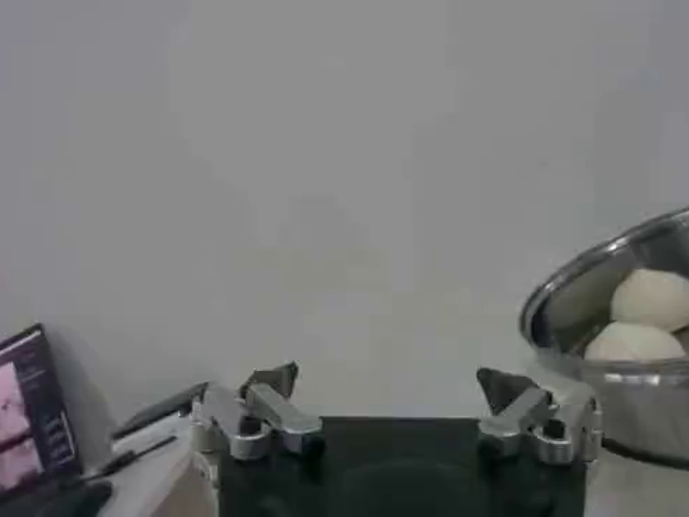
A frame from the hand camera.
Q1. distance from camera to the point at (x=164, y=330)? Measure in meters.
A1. Its depth is about 0.759 meters.

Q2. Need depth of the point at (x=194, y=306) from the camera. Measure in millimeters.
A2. Around 744 millimeters.

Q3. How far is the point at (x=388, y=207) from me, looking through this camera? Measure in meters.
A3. 0.671 meters.

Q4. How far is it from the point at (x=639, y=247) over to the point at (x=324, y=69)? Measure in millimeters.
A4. My estimate is 455 millimeters.

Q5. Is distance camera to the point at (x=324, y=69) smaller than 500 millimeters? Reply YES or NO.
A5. NO.

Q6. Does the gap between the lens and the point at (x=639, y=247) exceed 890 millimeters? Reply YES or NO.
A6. NO.

